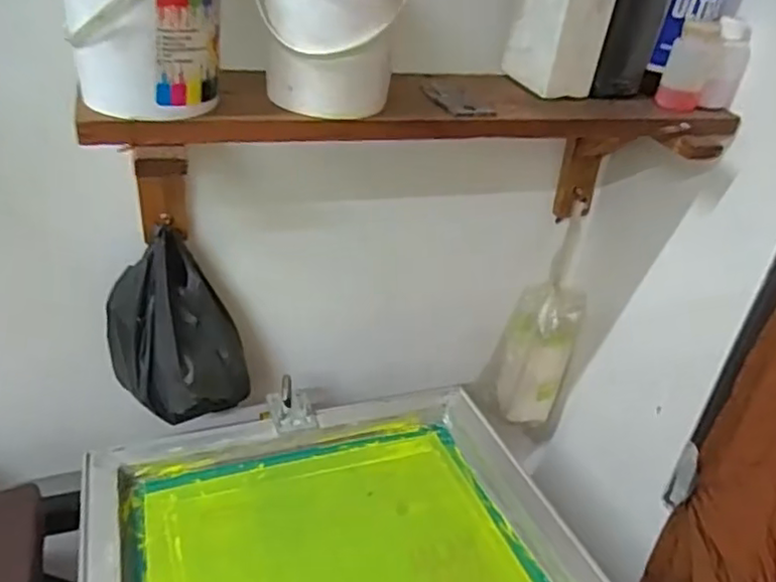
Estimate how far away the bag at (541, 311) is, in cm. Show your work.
Edge pixels: (585, 201), (511, 422)
Physical size: about 35.6 cm
Size in pixels = sqrt((585 - 511)^2 + (422 - 201)^2) = 233 px
Focal length: about 660 px
Distance = focal length * physical size / size in pixels = 660 * 35.6 / 233 = 100.8 cm
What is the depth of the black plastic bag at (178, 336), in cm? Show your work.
Edge pixels: (153, 235), (249, 394)
Physical size: about 21.8 cm
Size in pixels = sqrt((249 - 153)^2 + (394 - 235)^2) = 186 px
Distance = focal length * physical size / size in pixels = 660 * 21.8 / 186 = 77.4 cm
